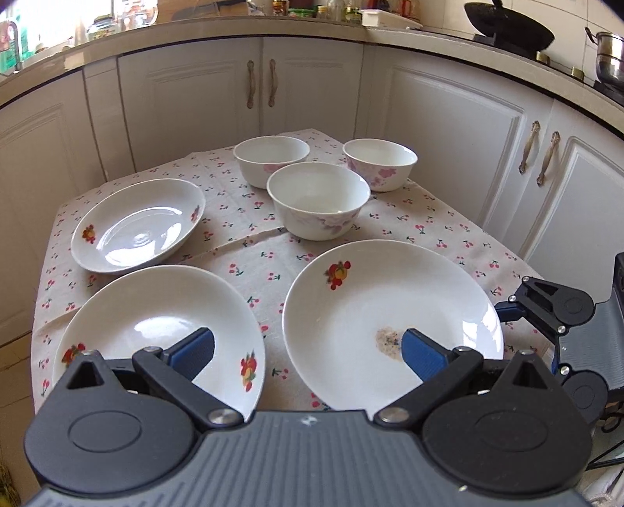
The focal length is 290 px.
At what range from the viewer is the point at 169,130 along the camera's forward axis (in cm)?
64.1

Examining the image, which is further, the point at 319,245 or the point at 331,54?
the point at 331,54

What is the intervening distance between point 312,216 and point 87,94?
649mm

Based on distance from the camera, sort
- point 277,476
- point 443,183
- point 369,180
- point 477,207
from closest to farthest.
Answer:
point 277,476
point 369,180
point 477,207
point 443,183

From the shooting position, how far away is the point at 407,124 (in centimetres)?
80.6

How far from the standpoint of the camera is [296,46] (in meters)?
0.668

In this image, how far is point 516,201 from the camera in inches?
23.47

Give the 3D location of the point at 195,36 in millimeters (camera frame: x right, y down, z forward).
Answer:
(-262, -521, 479)

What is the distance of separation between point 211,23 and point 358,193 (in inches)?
22.58

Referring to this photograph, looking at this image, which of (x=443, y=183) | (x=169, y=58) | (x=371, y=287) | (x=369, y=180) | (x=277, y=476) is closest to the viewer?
(x=277, y=476)

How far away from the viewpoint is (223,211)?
36.6cm

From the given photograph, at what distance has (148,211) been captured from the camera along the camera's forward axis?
0.357 meters

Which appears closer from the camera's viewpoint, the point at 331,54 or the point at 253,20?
the point at 253,20

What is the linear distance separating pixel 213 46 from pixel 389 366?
77.6 cm

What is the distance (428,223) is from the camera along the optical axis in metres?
0.363

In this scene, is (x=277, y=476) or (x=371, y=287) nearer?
(x=277, y=476)

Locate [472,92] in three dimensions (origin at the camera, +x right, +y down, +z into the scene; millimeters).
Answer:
(427, -445, 578)

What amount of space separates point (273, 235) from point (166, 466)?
301 mm

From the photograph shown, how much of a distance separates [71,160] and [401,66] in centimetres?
96.2

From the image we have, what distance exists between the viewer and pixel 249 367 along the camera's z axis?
192mm

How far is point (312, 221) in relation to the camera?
0.283 meters

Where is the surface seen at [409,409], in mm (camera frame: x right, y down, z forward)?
(24, 36, 61)

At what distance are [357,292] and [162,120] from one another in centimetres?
66.8
